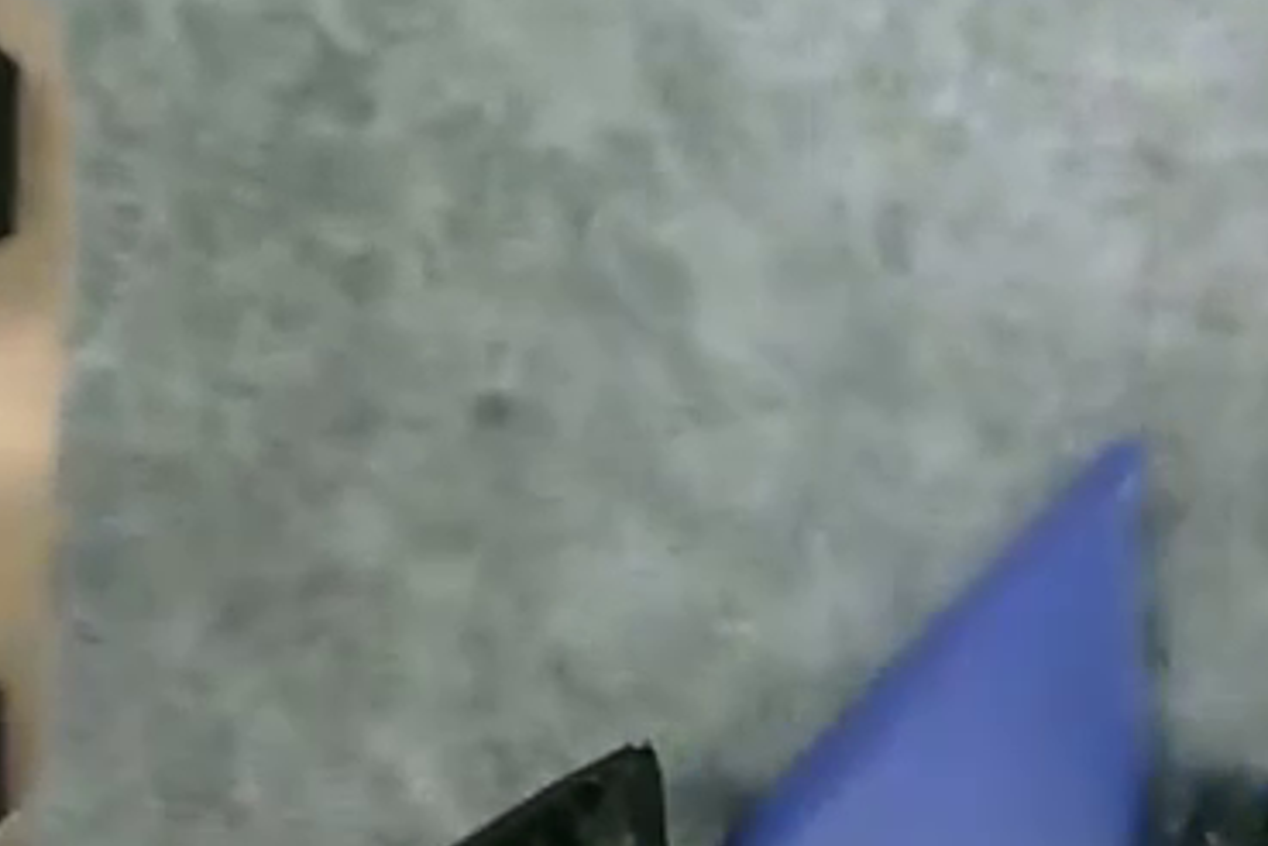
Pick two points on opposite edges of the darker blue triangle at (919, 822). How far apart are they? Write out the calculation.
True span ≈ 3.3 cm
Endpoints: (738, 817), (1161, 829)
Span in the image = sqrt((1161 - 738)^2 + (829 - 817)^2) = 423 px
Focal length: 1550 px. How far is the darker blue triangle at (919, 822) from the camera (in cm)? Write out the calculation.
Depth = focal length * true span / span in the image = 1550 * 3.3 / 423 = 12.1 cm
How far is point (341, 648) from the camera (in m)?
0.123
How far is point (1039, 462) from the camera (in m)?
0.111
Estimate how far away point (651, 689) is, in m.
0.122
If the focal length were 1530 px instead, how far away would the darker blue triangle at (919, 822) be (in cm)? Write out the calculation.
Depth = focal length * true span / span in the image = 1530 * 3.3 / 423 = 11.9 cm
